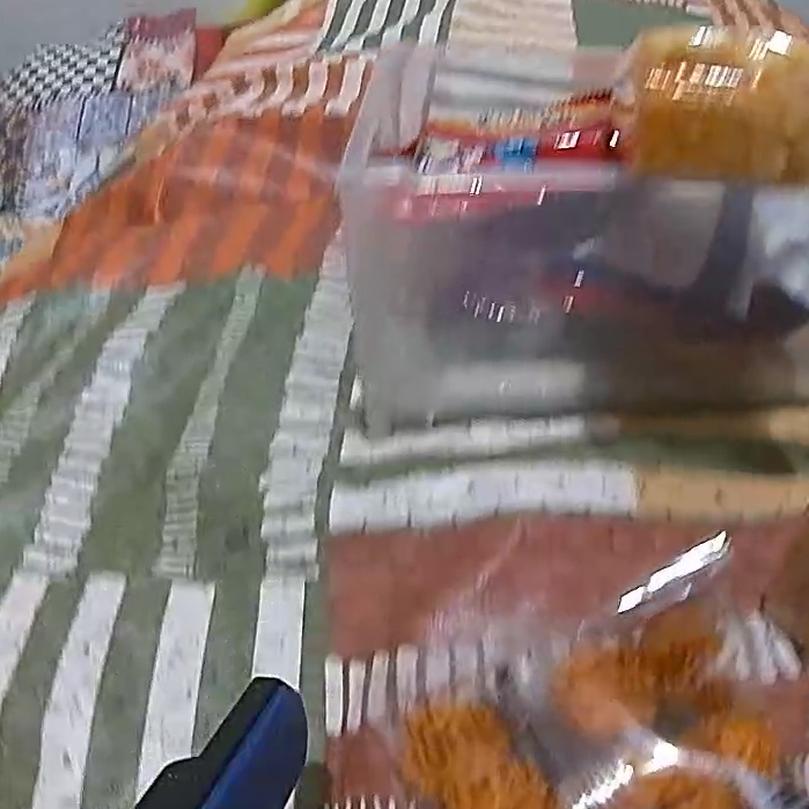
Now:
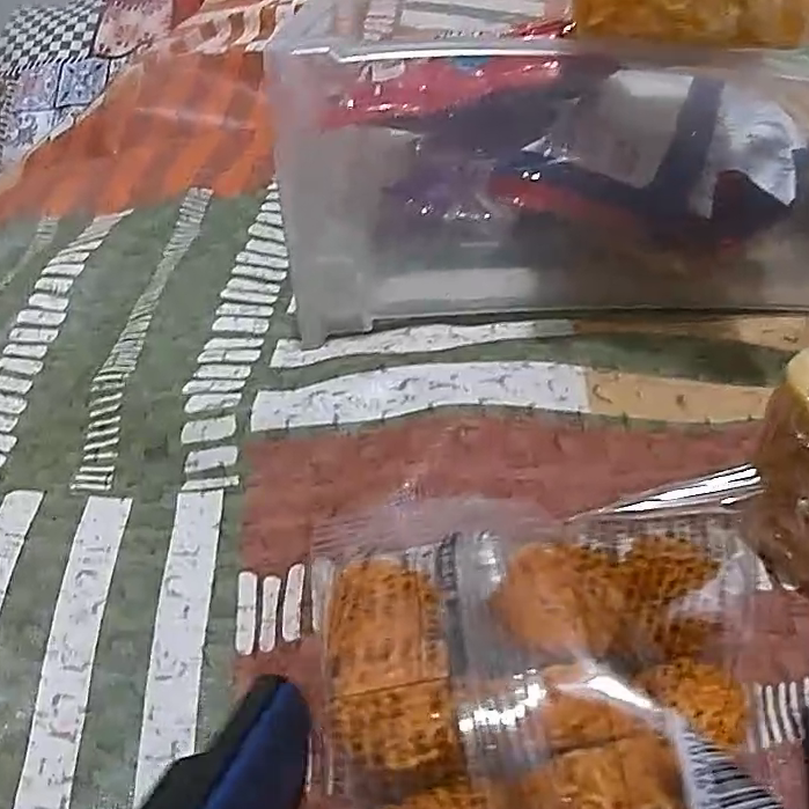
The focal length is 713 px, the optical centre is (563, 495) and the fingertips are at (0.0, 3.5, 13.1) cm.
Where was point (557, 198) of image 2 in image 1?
[605, 301]
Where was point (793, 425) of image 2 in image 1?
out of view
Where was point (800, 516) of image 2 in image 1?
out of view
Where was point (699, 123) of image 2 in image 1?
[736, 225]
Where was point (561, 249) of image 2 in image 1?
[608, 346]
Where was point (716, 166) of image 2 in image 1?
[752, 270]
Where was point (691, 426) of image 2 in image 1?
[727, 520]
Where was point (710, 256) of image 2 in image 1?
[745, 349]
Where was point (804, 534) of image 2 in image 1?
out of view
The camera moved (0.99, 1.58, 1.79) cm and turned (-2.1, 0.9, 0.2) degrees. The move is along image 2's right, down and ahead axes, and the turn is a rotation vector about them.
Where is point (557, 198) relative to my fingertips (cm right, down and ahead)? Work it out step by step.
In image 1: (605, 301)
Lens distortion: too large to triangulate
Depth ≈ 15.7 cm
Right of the camera ≈ -0.1 cm
Down from the camera ≈ -7.0 cm
From the fingertips = (right, down, depth) - fingertips = (-0.1, -7.0, 15.7) - (0.0, 3.5, 13.1) = (-0.1, -10.5, 2.6) cm
Is that point where the fingertips would close? no
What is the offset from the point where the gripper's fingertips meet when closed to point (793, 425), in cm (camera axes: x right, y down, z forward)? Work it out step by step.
In image 1: out of view, so can't triangulate
Depth ≈ 11.9 cm
Right of the camera ≈ 4.0 cm
Down from the camera ≈ -1.2 cm
From the fingertips = (right, down, depth) - fingertips = (4.0, -1.2, 11.9) - (0.0, 3.5, 13.1) = (4.0, -4.7, -1.2) cm
Is that point where the fingertips would close? no
